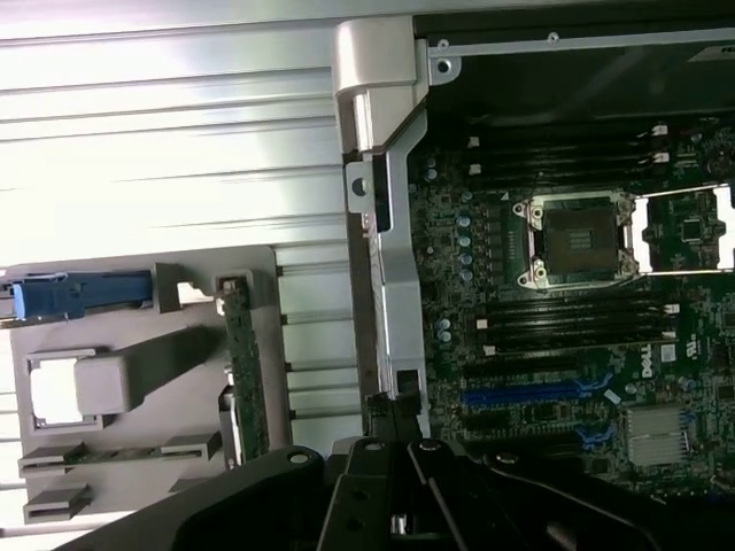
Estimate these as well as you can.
The direct distance between the gpu at pixel <246, 369> and pixel <341, 394> works out to 3.7 in.
The nearer to the camera, of pixel <101, 94> and the gpu at pixel <246, 369>, is the gpu at pixel <246, 369>.
The distance of pixel <338, 145> from pixel <490, 61> is about 6.9 in.
Behind pixel <490, 61>, at a greater camera distance, sits pixel <78, 424>, by 5.7 in.
distance from pixel <78, 424> to pixel <129, 340> is roughly 2.9 in
